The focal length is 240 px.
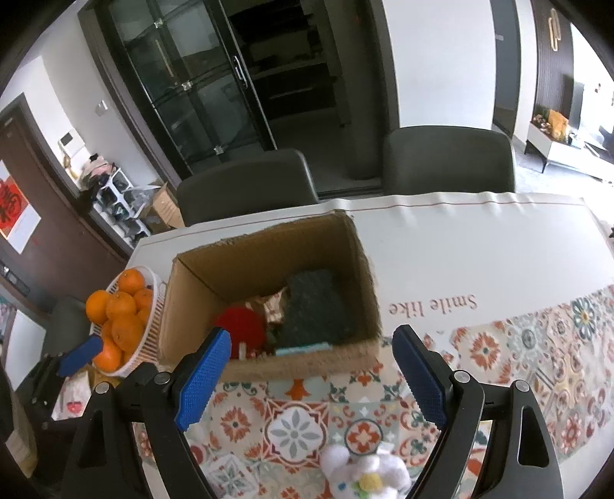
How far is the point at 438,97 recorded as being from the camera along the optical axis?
2.794 ft

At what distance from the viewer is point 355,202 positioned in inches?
18.85

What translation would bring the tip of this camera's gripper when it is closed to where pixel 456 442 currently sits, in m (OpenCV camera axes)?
(0.039, 0.012, -0.088)

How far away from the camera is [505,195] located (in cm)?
39.3

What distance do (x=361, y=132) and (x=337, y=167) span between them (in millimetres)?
496

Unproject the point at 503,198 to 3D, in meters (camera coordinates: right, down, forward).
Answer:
(0.441, -0.150, 0.392)

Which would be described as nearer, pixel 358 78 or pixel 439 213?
pixel 439 213

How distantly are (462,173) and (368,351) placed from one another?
0.488m

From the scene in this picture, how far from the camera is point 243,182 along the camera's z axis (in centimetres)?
50.6

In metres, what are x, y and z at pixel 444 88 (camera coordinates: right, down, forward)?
(0.674, -0.888, 0.801)

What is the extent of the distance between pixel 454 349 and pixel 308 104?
3.088 m

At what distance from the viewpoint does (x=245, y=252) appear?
29.1 cm

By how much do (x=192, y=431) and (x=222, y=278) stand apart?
26.5cm

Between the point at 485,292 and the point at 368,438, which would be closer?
the point at 368,438

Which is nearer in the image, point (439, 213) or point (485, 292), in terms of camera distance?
point (485, 292)

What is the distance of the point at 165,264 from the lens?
20.69 inches

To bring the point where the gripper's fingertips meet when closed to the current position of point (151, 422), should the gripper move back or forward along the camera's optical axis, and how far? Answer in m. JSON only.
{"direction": "back", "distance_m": 0.082}

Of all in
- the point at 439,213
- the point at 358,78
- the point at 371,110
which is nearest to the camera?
the point at 439,213

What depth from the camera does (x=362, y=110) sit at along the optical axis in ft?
3.915

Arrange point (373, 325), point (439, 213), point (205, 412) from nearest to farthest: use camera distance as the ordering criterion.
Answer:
point (373, 325)
point (205, 412)
point (439, 213)

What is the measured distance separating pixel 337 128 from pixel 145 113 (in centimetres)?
192.4

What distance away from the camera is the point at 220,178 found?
19.94 inches

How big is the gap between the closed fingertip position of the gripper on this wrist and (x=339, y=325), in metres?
0.179

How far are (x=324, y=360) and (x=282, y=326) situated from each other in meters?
0.137

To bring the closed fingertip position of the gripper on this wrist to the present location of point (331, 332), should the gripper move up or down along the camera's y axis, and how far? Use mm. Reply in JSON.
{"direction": "down", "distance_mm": 52}

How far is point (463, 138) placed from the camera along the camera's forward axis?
40.9 cm

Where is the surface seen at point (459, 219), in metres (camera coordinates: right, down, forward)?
(0.291, -0.088, 0.394)
